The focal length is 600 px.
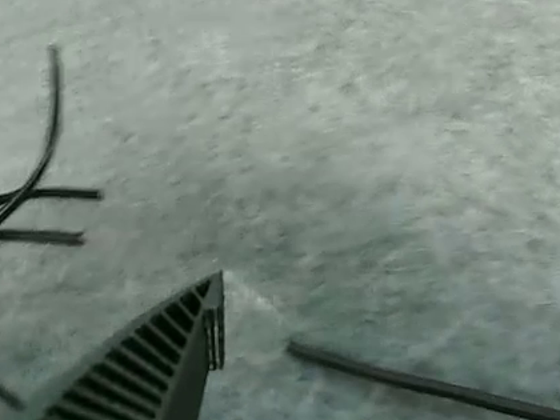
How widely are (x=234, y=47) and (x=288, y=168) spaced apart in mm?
84

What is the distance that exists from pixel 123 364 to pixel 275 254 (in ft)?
0.439

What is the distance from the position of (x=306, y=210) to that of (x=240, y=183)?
0.032 meters

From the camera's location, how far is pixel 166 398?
9.5cm

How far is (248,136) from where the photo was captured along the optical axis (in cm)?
26.6

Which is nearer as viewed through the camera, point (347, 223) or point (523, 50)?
point (347, 223)

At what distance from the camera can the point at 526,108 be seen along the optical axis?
9.66 inches

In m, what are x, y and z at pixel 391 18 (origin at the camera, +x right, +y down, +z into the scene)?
(0.053, -0.091, 0.289)

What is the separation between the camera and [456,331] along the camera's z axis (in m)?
0.203

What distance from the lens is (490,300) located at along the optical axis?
206 mm

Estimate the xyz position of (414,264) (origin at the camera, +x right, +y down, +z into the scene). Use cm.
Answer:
(4.8, 1.9, 21.8)

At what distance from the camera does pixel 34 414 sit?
8.5 centimetres

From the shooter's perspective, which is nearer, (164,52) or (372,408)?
(372,408)

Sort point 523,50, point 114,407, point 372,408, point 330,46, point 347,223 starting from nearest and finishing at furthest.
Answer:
point 114,407 < point 372,408 < point 347,223 < point 523,50 < point 330,46

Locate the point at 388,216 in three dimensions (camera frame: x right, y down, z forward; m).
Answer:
(0.041, 0.003, 0.231)

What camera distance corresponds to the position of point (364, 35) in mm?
286

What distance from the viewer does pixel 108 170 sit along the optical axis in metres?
0.271

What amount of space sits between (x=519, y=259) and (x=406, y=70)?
10.1cm

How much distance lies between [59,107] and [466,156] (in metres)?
0.197

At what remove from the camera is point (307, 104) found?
0.269 metres

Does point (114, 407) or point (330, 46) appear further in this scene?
point (330, 46)

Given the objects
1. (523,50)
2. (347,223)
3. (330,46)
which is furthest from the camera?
(330,46)

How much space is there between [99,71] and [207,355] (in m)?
0.230
